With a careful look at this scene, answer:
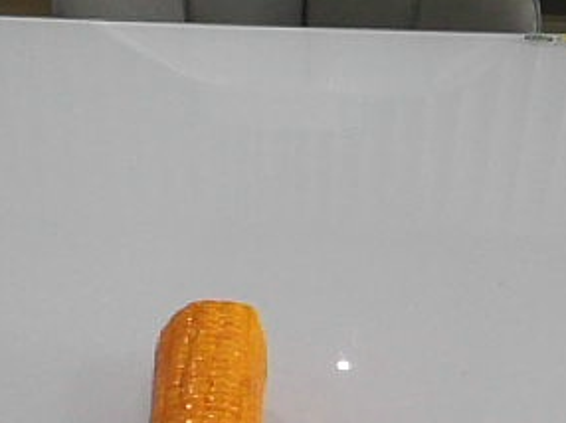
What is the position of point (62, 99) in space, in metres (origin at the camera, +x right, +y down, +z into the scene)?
(-0.159, -0.080, 0.706)

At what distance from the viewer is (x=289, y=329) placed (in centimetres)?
44.7

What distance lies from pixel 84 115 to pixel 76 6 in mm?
327

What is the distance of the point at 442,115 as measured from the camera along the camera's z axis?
698 mm

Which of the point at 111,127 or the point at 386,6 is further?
the point at 386,6

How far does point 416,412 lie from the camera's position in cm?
39.4

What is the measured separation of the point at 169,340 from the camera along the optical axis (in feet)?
1.206

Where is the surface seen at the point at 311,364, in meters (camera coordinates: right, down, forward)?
(0.013, 0.067, 0.421)

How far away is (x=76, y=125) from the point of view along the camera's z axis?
2.178 ft

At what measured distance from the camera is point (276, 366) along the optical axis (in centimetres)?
41.9

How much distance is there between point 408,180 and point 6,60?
0.366 metres

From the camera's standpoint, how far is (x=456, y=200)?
574 mm

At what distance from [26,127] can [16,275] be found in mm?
201

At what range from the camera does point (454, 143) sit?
653 mm

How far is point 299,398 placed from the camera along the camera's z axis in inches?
15.74

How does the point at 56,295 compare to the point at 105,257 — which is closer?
the point at 56,295

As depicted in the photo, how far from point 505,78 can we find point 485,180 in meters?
0.206

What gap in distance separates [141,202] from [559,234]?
235 millimetres

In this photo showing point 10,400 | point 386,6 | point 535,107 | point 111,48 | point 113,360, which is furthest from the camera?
point 386,6

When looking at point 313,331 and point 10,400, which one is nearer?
point 10,400

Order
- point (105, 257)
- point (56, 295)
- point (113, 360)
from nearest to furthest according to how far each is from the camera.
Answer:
point (113, 360) → point (56, 295) → point (105, 257)

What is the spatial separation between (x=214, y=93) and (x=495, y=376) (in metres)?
0.375

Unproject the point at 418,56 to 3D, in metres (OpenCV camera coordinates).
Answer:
(0.113, -0.129, 0.824)
